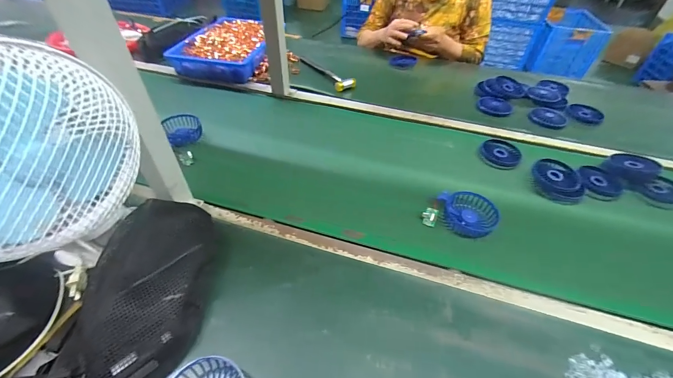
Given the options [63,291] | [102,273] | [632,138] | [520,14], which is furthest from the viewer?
[520,14]

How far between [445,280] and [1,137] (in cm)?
51.5

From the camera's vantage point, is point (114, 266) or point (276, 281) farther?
point (276, 281)

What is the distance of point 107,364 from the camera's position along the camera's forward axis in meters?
0.33

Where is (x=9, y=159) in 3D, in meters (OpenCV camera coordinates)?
(-0.271, -0.025, 0.250)

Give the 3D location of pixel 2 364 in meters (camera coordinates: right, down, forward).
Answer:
(-0.388, 0.205, 0.351)

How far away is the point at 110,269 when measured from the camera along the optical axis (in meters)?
0.35

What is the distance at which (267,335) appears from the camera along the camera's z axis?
405 mm

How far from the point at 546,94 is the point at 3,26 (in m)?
2.04

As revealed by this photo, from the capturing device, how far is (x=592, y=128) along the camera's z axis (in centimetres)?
87.5

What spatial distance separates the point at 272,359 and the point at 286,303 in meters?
0.07

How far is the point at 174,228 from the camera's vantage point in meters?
0.41

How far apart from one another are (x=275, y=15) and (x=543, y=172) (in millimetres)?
664

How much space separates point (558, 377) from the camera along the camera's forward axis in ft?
1.21

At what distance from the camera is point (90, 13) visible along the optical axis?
31.0 cm

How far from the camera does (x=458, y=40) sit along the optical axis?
1069mm

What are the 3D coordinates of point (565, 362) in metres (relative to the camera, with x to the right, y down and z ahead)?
(0.287, 0.217, 0.378)

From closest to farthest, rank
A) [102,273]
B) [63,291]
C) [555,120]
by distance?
1. [102,273]
2. [63,291]
3. [555,120]

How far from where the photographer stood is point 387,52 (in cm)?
115.1

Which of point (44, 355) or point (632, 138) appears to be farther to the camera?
point (632, 138)

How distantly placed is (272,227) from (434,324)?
289mm

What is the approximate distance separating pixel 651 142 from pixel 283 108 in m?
1.24

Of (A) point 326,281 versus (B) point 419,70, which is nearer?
(A) point 326,281
